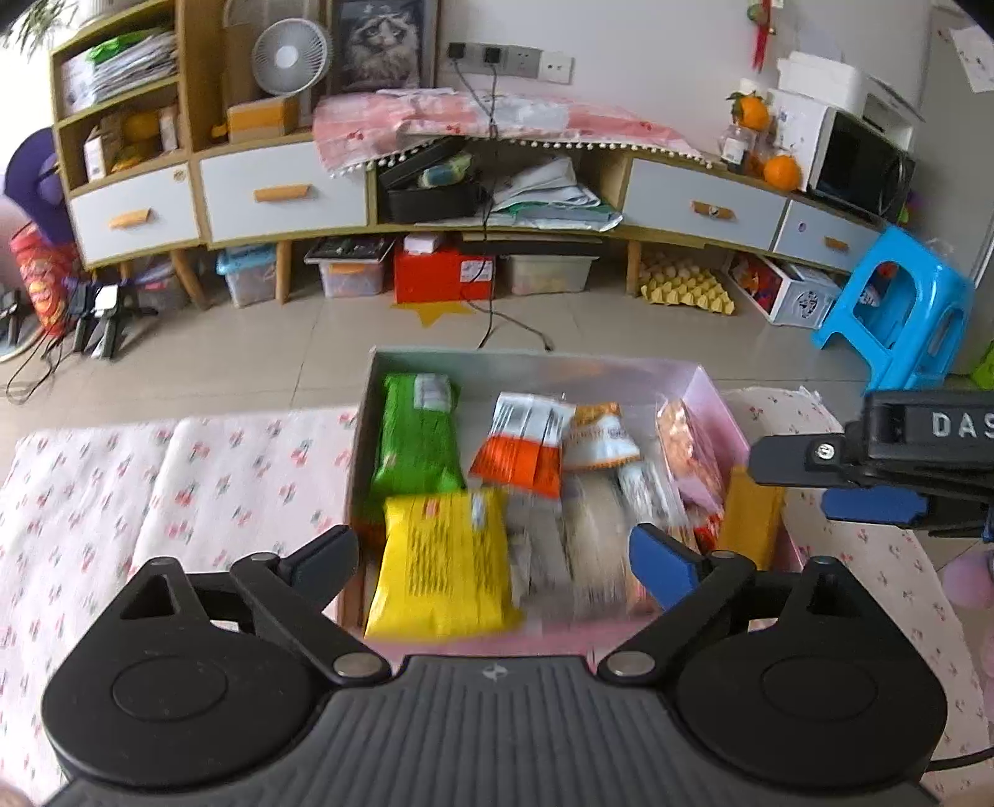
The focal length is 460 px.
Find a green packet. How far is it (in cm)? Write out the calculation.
Position in the image: (415, 441)
Edges: (380, 436), (456, 430)
Size in the image = sqrt((456 - 380)^2 + (436 - 430)^2) = 76 px
Actual size: about 4.3 cm
Distance = focal length * actual size / size in the image = 460 * 4.3 / 76 = 26.0 cm
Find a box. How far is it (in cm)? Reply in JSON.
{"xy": [714, 403], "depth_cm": 31.4}
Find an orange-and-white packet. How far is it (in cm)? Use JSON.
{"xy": [525, 444], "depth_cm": 25.8}
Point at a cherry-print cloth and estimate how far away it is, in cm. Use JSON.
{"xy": [218, 477], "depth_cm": 26.9}
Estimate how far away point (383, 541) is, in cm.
22.1
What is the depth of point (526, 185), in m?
0.899
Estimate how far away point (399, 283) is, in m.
0.986
